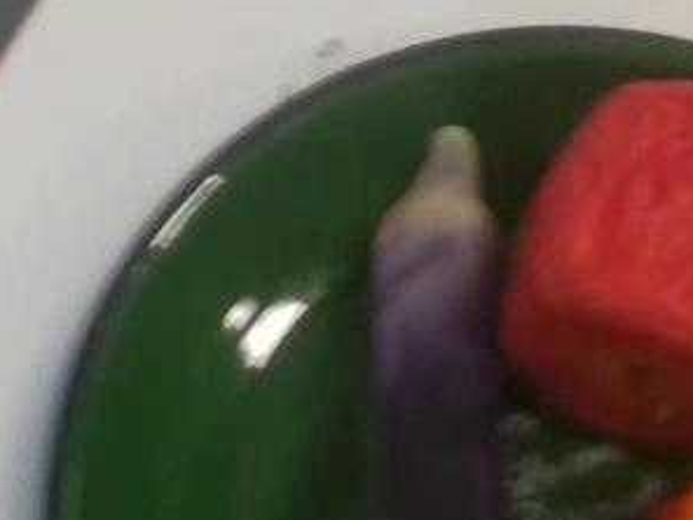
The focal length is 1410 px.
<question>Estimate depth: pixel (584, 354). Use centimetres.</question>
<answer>28.6</answer>
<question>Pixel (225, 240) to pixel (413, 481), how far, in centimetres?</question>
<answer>7.2</answer>
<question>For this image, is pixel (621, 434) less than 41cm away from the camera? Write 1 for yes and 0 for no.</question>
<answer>1</answer>
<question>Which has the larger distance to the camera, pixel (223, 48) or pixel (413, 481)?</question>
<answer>pixel (223, 48)</answer>
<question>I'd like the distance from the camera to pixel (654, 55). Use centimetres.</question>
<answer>32.4</answer>
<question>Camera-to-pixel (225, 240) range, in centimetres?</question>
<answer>31.8</answer>
